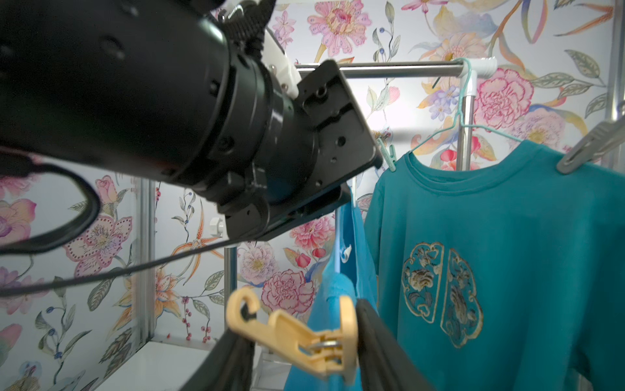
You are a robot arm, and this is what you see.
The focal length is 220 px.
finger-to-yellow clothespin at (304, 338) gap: 1.0 cm
